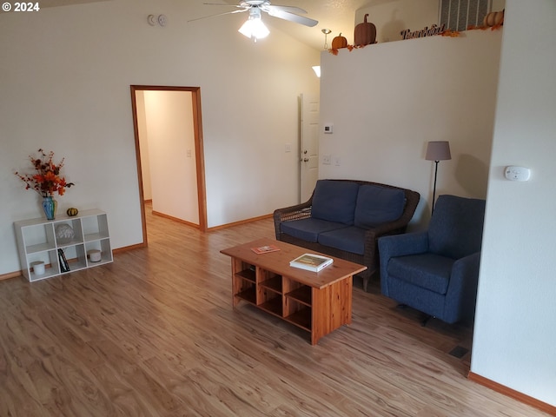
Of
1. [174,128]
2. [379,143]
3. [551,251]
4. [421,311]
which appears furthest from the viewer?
[174,128]

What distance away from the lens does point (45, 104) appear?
14.4 ft

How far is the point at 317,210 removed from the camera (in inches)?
190

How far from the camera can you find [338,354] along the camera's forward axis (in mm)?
2883

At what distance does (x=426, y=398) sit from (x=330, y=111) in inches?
139

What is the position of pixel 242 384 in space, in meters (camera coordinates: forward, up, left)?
(2.57, -1.12, 0.22)

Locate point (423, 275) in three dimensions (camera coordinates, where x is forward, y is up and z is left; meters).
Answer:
(3.09, -0.51, -1.11)

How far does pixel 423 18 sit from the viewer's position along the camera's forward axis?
14.6 ft

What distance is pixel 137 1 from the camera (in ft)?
16.0

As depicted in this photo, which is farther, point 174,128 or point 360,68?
point 174,128

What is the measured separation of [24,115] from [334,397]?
410cm

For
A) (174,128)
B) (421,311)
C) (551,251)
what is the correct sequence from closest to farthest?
(551,251)
(421,311)
(174,128)

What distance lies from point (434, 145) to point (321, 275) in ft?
6.03

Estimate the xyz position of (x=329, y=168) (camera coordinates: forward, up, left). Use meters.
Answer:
(5.19, 0.52, -0.66)

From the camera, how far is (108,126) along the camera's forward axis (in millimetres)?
4875

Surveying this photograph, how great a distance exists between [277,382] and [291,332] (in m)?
0.62

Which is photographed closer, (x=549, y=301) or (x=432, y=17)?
(x=549, y=301)

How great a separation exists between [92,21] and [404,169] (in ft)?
12.7

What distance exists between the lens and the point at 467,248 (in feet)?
10.9

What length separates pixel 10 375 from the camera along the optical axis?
2.68 meters

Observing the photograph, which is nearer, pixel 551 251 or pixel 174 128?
pixel 551 251

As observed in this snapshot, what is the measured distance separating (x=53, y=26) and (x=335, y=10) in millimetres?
3280

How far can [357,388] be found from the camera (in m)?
2.52
